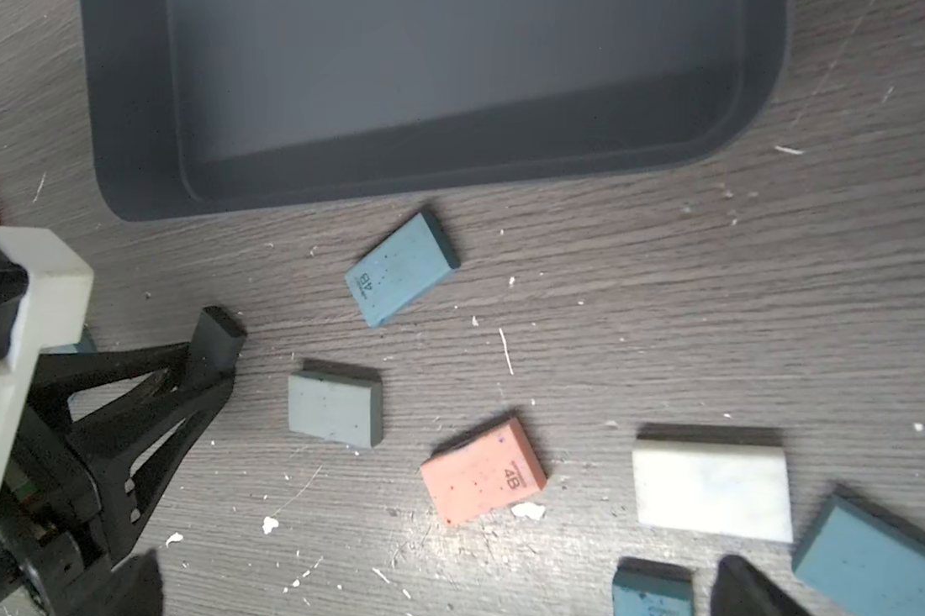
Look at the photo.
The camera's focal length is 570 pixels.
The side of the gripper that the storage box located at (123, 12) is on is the left.
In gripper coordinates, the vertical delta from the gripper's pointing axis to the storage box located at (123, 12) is 6.6 cm up.
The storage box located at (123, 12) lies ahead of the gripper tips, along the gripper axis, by 22.5 cm.
